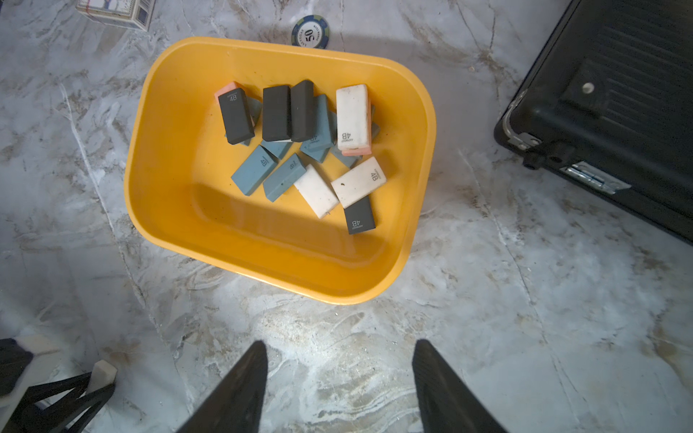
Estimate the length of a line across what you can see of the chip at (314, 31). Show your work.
True span ≈ 4.0 cm
Endpoints: (292, 29), (330, 33)
Apparent span = √((330 − 292)² + (33 − 29)²) = 38 px
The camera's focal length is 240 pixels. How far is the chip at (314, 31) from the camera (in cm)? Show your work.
Depth = focal length × true span ÷ apparent span = 240 × 4.0 ÷ 38 = 25.3 cm
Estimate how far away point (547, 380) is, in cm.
19.9
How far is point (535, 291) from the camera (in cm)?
20.2
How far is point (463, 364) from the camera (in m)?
0.212
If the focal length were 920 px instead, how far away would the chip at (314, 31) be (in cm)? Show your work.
Depth = focal length × true span ÷ apparent span = 920 × 4.0 ÷ 38 = 96.8 cm
